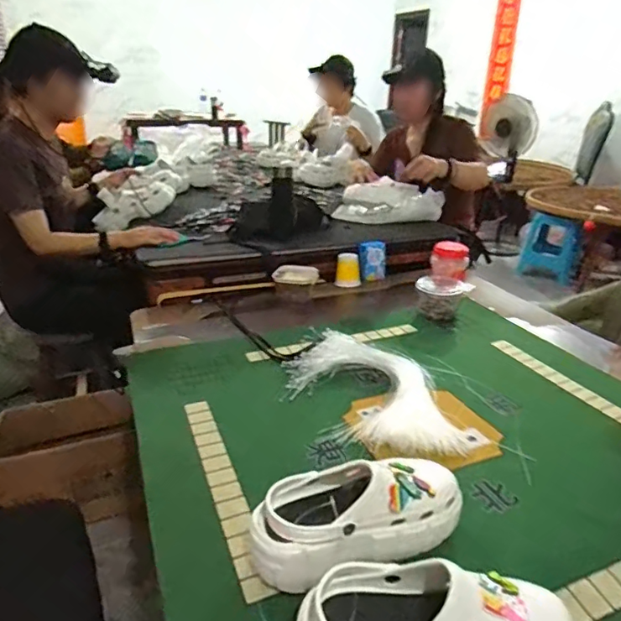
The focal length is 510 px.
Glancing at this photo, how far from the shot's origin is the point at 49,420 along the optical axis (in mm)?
1481

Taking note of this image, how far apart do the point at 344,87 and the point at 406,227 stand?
3.516 feet

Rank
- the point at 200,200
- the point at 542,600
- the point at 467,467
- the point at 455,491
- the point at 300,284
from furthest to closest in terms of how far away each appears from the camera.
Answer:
the point at 200,200, the point at 300,284, the point at 467,467, the point at 455,491, the point at 542,600

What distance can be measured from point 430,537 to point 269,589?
0.189m

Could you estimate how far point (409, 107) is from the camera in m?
1.667

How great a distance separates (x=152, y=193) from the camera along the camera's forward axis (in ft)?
4.951

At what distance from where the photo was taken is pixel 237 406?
94.3cm

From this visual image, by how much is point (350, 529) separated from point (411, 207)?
1.134m

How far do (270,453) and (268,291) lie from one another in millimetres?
519

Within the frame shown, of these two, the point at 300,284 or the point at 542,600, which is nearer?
the point at 542,600

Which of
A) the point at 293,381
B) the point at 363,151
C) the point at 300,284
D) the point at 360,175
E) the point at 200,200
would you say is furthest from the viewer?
the point at 363,151

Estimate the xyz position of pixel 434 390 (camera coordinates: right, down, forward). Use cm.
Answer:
(20.9, 13.6, 85.8)

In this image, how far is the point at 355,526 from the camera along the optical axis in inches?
21.05

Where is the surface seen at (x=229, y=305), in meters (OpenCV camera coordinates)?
(-0.200, -0.013, 1.250)

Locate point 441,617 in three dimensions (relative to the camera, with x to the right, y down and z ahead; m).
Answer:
(0.110, 0.257, 0.425)

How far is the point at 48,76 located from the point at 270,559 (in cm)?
111.9

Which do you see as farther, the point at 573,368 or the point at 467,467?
the point at 573,368

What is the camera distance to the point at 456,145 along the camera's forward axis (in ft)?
5.710

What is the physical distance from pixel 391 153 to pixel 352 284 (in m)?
0.730

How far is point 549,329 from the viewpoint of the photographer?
1.113 metres

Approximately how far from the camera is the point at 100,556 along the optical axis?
1.346 m

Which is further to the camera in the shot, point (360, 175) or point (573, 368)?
point (360, 175)

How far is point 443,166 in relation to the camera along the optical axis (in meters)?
1.487
